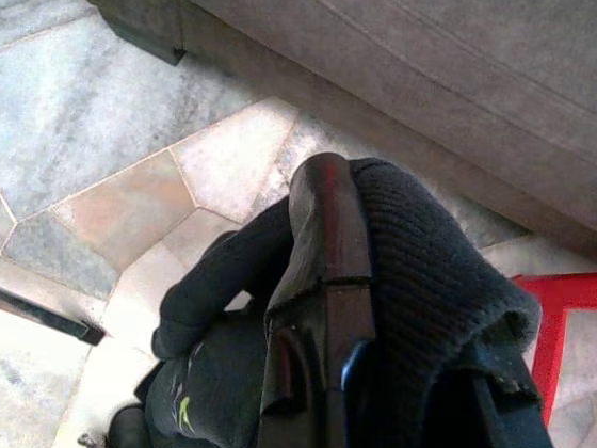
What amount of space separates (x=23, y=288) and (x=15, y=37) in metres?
0.420

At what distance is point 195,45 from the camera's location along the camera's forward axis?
0.636 metres

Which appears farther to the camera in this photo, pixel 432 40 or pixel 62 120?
pixel 62 120

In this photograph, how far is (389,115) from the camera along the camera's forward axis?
53.0cm

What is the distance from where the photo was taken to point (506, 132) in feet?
1.480

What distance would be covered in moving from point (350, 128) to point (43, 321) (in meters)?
0.482

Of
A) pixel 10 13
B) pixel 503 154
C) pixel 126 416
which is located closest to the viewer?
pixel 503 154

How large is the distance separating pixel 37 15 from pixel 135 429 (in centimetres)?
69.0

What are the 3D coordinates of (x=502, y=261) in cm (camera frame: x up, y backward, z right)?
(-6.8, -77.3, 36.9)

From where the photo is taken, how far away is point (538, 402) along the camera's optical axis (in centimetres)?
6.5

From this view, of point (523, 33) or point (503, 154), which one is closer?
point (523, 33)

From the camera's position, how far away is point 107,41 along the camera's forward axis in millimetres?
753

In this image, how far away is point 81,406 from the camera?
61.0cm

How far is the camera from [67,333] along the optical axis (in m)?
0.582

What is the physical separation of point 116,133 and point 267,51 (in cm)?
31.9

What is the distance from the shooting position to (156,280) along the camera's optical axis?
0.666 metres

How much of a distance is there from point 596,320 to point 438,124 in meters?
0.565

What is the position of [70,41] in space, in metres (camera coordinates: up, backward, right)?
(0.311, -0.744, -0.386)

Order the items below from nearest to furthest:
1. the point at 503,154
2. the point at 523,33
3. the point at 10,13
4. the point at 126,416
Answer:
the point at 523,33 → the point at 503,154 → the point at 126,416 → the point at 10,13

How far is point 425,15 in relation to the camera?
389mm

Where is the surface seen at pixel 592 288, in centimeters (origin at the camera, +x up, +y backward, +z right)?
(-9.1, -60.1, 41.5)

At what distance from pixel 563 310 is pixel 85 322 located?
70.5 cm

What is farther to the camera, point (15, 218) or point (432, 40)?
point (15, 218)
